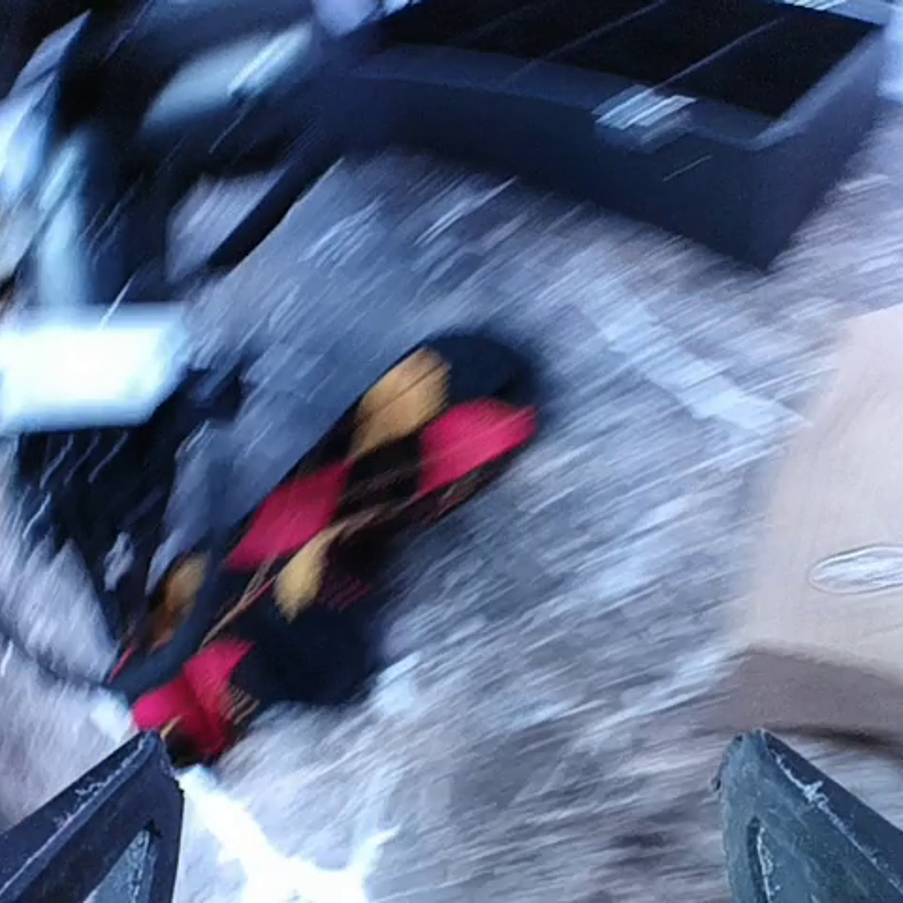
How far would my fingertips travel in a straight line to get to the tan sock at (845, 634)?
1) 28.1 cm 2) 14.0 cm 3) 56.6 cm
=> 2) 14.0 cm
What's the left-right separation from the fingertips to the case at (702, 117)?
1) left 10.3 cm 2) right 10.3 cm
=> 2) right 10.3 cm
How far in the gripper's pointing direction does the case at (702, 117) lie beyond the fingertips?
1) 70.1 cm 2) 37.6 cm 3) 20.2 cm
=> 3) 20.2 cm
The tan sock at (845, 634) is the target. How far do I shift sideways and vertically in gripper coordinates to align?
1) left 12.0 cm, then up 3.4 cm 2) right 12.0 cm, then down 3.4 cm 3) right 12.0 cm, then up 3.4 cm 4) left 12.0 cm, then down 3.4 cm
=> 2) right 12.0 cm, then down 3.4 cm
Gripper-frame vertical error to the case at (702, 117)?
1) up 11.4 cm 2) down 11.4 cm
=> 1) up 11.4 cm
